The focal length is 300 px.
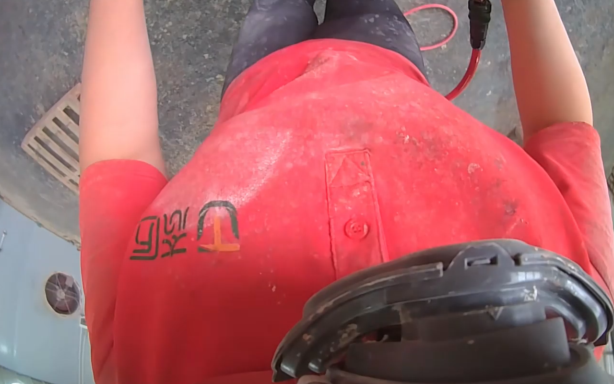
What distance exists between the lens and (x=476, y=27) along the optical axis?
270 millimetres

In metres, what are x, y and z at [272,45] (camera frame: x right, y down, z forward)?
(-0.060, -0.239, 0.443)

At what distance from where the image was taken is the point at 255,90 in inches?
13.25

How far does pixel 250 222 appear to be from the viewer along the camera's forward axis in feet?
0.521

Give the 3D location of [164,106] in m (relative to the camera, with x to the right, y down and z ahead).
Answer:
(-0.740, -0.418, 1.345)

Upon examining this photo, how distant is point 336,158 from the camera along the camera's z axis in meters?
0.179

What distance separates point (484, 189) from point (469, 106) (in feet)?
5.112

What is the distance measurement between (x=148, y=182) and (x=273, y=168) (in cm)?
12.7

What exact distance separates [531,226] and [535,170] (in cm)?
5.9

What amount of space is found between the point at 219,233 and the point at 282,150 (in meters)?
0.061

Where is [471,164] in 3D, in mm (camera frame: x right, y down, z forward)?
(100, -16, 160)

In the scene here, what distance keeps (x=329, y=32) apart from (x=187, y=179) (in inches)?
15.50

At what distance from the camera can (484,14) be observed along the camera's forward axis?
0.248m

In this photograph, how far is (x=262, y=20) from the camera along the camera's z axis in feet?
1.687

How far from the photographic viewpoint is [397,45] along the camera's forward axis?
417 mm

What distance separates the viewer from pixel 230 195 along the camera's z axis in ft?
0.534

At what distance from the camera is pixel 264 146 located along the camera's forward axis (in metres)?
0.174
